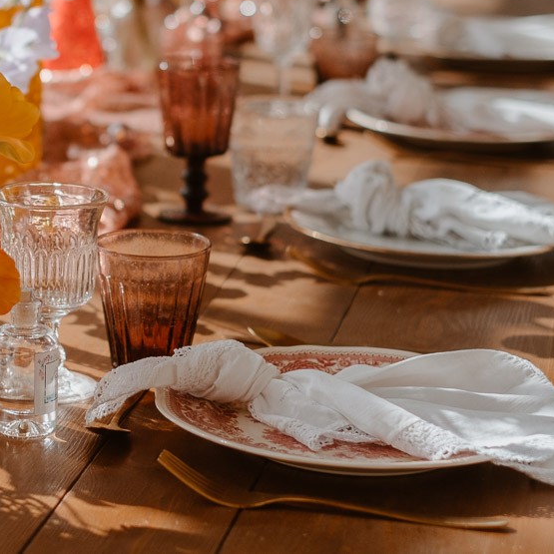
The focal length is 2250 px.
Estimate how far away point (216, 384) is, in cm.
145.6
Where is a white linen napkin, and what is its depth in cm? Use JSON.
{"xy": [391, 407], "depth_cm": 141.7}
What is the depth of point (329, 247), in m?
1.886
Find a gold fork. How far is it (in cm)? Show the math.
Position in the image: (307, 502)
Endpoints: (158, 460), (505, 526)
Span in pixels = sqrt((505 - 158)**2 + (526 - 460)**2) = 353 px
Physical span ~ 21.4 cm
Distance from the camera = focal length * physical span / span in pixels = 2250 * 21.4 / 353 = 136.4 cm
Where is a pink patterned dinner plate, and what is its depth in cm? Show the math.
Position in the image: (288, 448)
Endpoints: (157, 400), (483, 457)
Span in pixels = sqrt((483 - 157)**2 + (457 - 400)**2) = 331 px
Physical span ~ 20.9 cm
Distance from the camera = focal length * physical span / span in pixels = 2250 * 20.9 / 331 = 142.1 cm
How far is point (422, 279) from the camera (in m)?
1.804
